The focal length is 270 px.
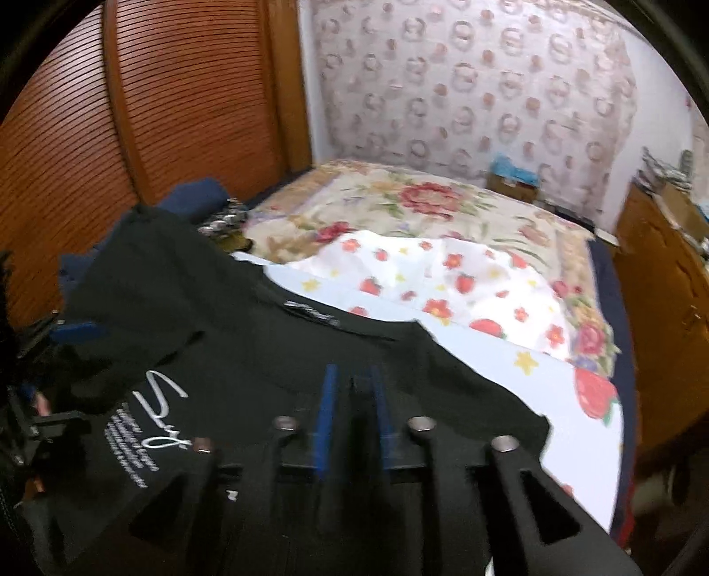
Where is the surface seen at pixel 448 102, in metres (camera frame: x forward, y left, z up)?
(1.322, -0.599, 1.246)

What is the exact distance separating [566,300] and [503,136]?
4.241 ft

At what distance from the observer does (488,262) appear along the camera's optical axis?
22.71 inches

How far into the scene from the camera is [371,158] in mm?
1862

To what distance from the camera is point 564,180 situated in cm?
122.6

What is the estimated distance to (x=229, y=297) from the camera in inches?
10.16

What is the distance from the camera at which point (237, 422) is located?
0.181m

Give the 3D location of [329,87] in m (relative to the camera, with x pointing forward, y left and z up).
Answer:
(1.580, 0.172, 1.565)

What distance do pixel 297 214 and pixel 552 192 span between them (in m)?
1.573

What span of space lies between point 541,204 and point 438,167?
2.420 feet

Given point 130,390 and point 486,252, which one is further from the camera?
point 486,252

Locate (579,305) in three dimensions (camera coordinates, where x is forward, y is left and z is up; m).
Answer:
(0.568, -0.619, -0.012)

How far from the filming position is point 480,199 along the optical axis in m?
0.988

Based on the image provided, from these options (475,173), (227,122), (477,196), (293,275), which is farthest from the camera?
(475,173)

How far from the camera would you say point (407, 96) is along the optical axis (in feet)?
4.640

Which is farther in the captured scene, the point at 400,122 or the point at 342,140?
the point at 342,140

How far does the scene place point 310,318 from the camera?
250 millimetres

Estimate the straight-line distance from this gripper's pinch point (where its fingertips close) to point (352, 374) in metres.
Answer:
0.081

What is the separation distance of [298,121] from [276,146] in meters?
0.906

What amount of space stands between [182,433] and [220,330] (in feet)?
0.340

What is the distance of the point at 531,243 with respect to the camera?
0.771 m

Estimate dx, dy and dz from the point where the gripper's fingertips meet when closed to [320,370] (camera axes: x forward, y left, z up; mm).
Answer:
(84, 27, -18)

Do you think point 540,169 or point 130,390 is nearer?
point 130,390

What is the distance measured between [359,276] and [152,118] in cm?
84.6

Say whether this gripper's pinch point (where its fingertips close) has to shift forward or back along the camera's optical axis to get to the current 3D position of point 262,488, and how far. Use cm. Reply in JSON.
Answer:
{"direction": "back", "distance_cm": 7.9}

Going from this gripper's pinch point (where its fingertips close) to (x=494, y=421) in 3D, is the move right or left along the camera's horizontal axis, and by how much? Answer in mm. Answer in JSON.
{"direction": "right", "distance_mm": 102}

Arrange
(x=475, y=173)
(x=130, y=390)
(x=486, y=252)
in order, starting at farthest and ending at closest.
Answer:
1. (x=475, y=173)
2. (x=486, y=252)
3. (x=130, y=390)
